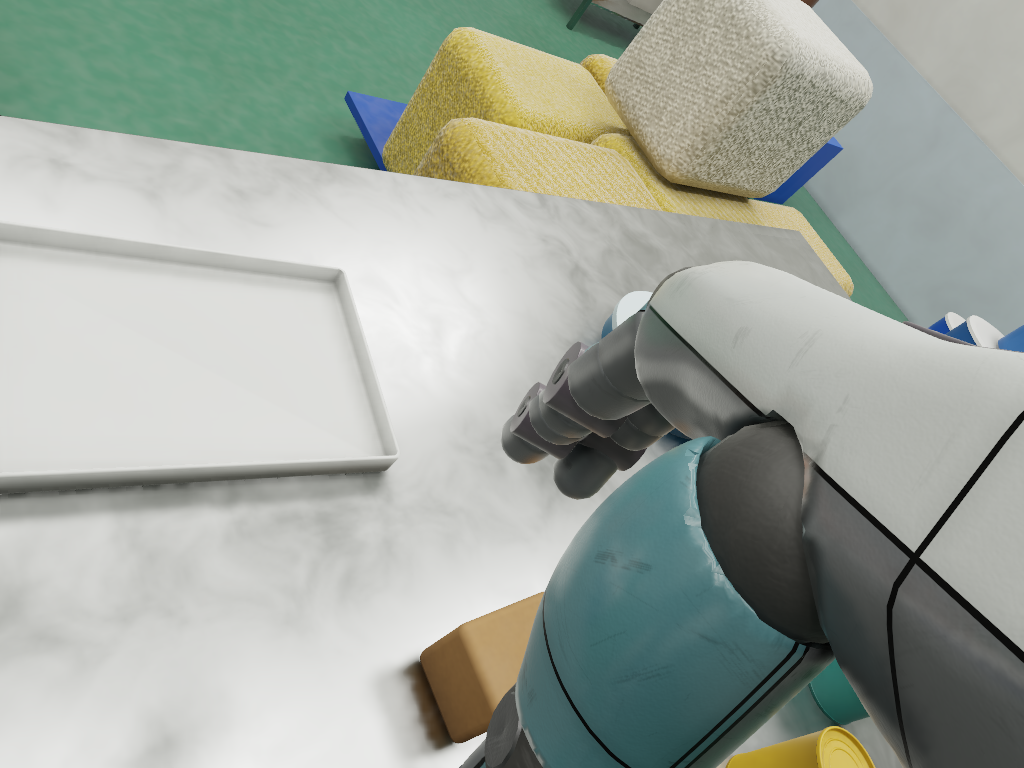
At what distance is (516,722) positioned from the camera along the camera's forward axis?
0.384 ft

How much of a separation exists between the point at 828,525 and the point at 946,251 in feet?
16.392

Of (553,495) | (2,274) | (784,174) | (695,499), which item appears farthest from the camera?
(784,174)

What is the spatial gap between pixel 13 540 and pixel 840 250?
483.2 cm

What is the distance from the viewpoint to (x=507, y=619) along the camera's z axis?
0.442 m

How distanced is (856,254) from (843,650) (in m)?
5.151

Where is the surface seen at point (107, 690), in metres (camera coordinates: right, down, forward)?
(-0.203, 0.153, 0.358)

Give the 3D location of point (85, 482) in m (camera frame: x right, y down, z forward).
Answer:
(-0.237, 0.055, 0.397)

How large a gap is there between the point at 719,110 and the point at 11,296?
1418 millimetres

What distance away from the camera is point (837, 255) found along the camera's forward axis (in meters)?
4.409

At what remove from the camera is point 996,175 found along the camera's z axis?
407.7 cm

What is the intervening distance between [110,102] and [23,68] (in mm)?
182

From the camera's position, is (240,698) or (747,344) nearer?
(747,344)

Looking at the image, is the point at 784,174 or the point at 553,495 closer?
the point at 553,495

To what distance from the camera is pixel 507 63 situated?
1716mm

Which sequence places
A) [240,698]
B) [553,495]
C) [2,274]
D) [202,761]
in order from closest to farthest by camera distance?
[202,761]
[240,698]
[2,274]
[553,495]

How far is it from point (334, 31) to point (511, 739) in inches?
111.81

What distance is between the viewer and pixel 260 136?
200.2cm

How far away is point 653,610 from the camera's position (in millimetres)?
95

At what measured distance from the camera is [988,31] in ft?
13.311

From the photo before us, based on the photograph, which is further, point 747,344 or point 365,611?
point 365,611

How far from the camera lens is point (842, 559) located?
0.078m

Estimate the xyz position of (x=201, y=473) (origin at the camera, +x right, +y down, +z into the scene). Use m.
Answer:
(-0.188, 0.054, 0.434)
